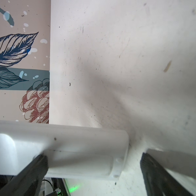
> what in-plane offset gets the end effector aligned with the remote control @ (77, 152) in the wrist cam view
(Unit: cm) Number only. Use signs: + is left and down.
+1.4, -0.3
